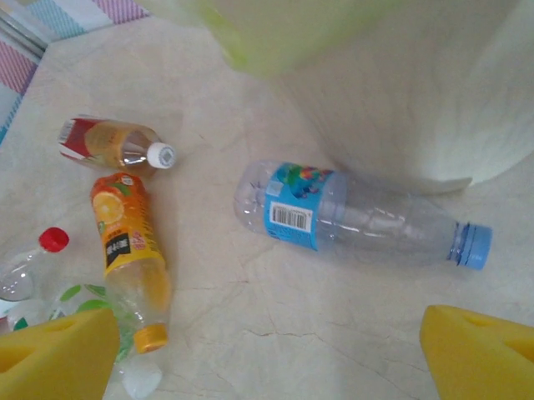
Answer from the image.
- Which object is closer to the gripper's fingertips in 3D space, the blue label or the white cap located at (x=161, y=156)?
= blue label
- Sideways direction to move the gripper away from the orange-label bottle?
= right
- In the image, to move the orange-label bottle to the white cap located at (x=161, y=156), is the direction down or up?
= up
